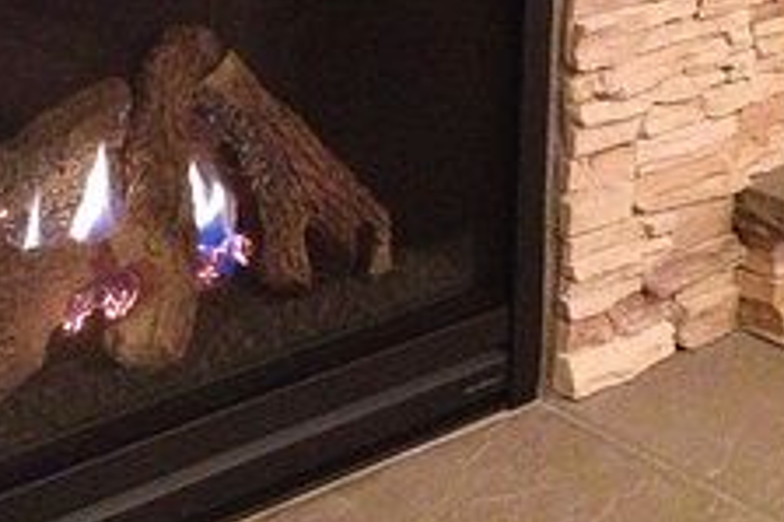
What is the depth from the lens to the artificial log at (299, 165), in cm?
214.8
